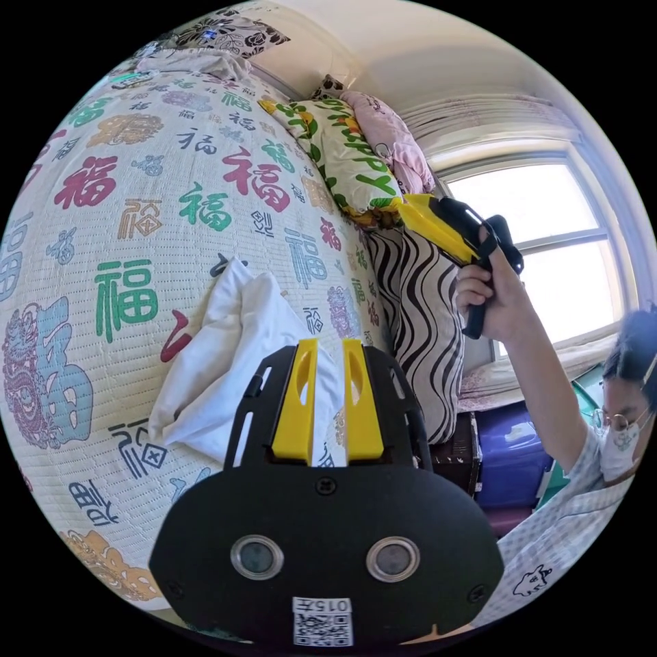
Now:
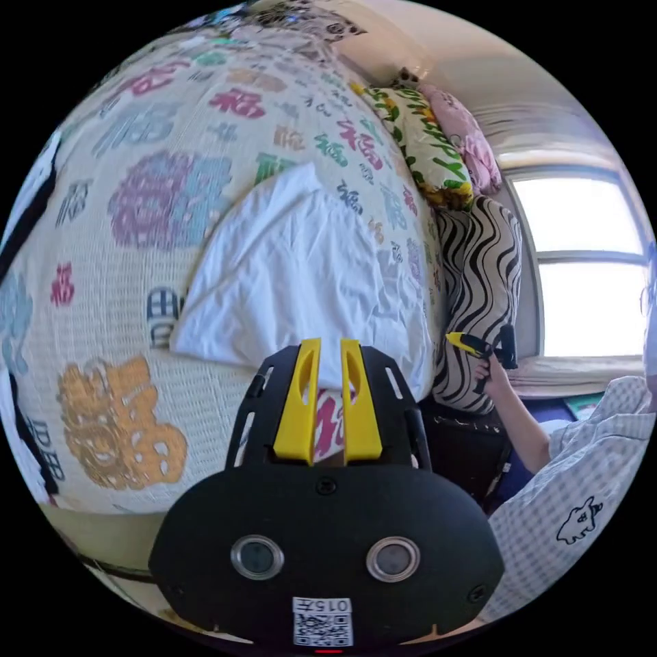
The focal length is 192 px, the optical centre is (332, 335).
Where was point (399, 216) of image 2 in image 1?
[314, 265]
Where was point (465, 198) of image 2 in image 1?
[396, 214]
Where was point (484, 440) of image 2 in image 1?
[450, 471]
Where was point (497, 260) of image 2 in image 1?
[437, 283]
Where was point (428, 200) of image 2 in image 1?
[356, 223]
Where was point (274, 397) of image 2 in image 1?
on the gripper
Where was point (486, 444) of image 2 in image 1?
[452, 474]
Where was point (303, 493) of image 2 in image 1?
on the gripper
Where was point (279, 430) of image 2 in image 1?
on the gripper
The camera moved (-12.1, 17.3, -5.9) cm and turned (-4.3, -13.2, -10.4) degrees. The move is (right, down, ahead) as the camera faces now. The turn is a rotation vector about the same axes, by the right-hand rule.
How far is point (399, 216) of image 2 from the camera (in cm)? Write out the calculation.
Match in image 1: (314, 265)
Lens distortion: too large to triangulate
Estimated depth: about 56.5 cm
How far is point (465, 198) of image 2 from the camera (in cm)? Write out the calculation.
Match in image 1: (396, 214)
Lens distortion: too large to triangulate
Estimated depth: about 77.5 cm
